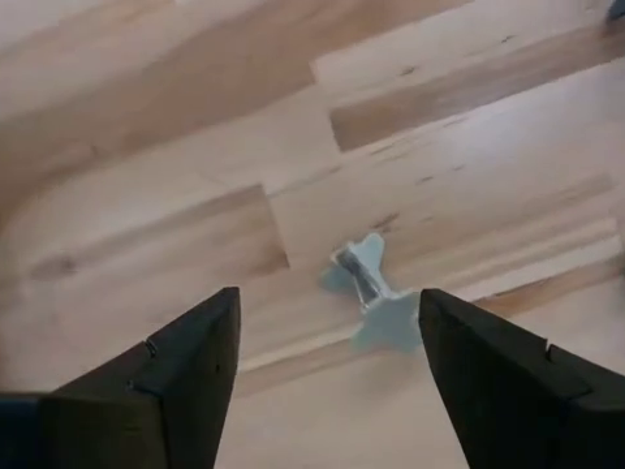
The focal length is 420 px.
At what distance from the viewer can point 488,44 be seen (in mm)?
191

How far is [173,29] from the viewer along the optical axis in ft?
0.621

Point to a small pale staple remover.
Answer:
(370, 292)

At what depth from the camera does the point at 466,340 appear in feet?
0.268

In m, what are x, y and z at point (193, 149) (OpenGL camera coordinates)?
(-0.057, 0.041, -0.199)

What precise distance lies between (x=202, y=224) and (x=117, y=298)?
0.060 metres

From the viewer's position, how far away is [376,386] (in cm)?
22.0

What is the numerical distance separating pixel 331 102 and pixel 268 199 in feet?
0.177

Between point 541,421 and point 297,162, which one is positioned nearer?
point 541,421

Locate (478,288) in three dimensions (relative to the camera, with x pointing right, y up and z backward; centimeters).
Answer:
(8.1, -2.7, -21.1)

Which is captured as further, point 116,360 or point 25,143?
point 25,143

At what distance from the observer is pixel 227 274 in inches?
8.24

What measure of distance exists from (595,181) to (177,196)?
198 mm

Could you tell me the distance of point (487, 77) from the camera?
0.194 metres

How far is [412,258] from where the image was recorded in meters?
0.208

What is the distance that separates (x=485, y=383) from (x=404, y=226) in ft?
0.438

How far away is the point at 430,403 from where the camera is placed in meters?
0.222

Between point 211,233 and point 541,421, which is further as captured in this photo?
point 211,233
